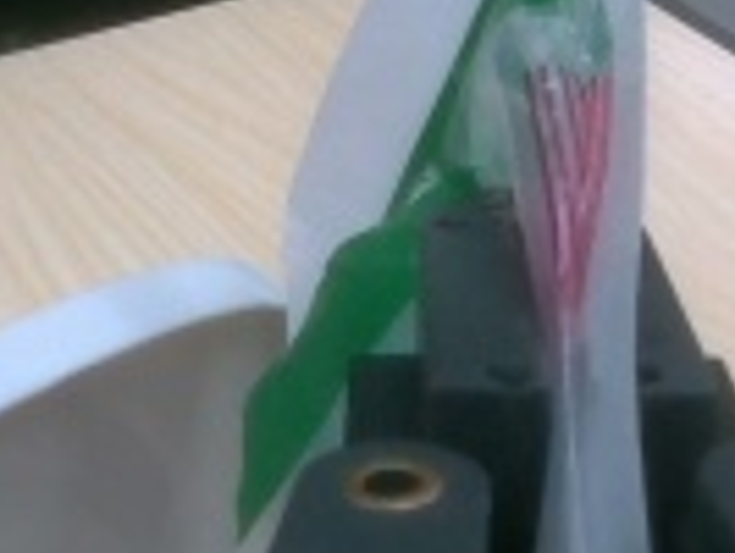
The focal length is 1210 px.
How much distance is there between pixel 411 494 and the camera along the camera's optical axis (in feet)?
0.24

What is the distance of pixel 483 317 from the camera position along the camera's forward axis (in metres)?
0.09

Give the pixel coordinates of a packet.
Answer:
(494,63)

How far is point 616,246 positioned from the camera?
0.301ft

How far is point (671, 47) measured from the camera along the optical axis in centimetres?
56.3

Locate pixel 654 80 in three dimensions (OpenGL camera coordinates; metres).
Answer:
(0.131, 0.090, -0.539)

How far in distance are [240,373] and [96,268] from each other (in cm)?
26.5

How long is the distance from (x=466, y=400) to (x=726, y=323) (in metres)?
0.36

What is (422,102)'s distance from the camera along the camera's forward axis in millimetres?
133

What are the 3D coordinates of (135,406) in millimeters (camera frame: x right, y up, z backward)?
(-28, -16, -148)

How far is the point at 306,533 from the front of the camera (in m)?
0.07

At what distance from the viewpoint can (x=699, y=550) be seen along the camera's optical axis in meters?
0.07

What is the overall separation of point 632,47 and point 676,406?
0.03 metres

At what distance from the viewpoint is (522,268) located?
0.10m
